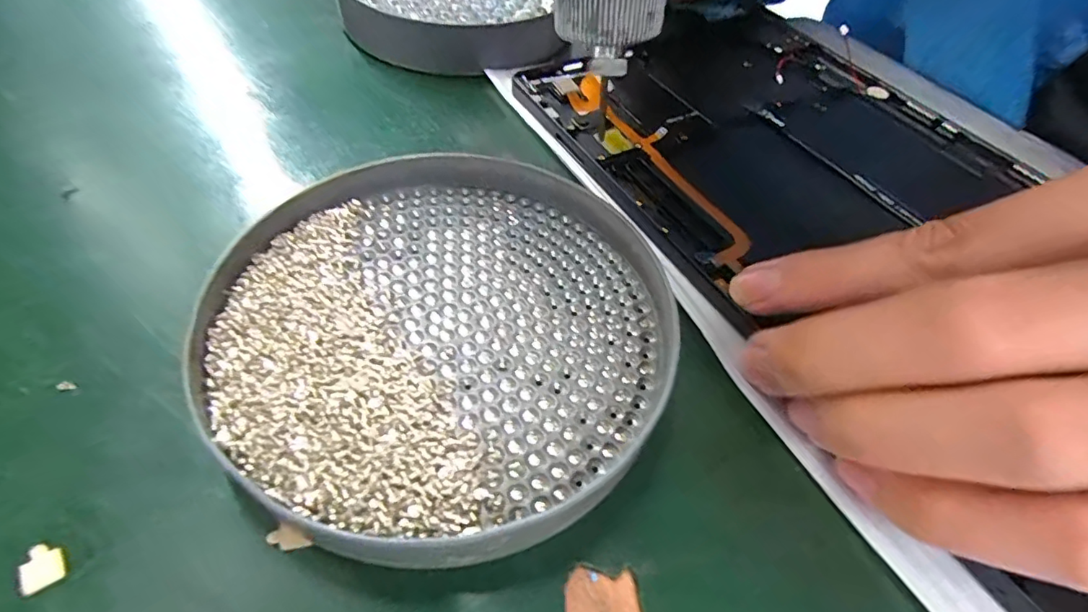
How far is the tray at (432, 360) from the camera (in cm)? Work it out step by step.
Endpoints: (184, 357), (679, 357)
Actual size ≈ 13.0 cm
Size in pixels = 679 - 184 = 495 px
Focal length ≈ 530 px
Distance from the camera = focal length × actual size / size in pixels = 530 × 13.0 / 495 = 13.9 cm
